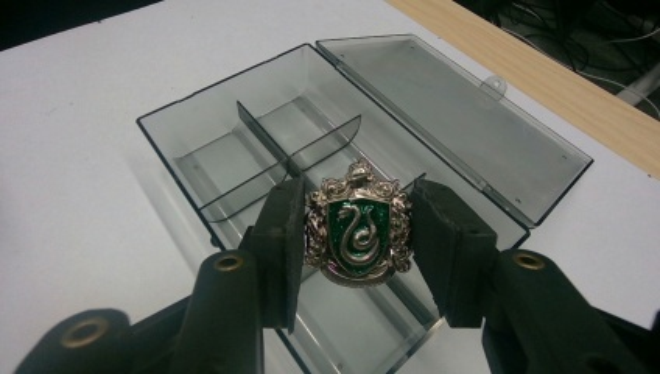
What's the distance to the silver crest badge from the camera position in metres? 0.09
How far back from the lens is the hinged lid at x=508, y=153 in metres? 0.24
the silver crest badge how wide
Report lengths in metres. 0.03
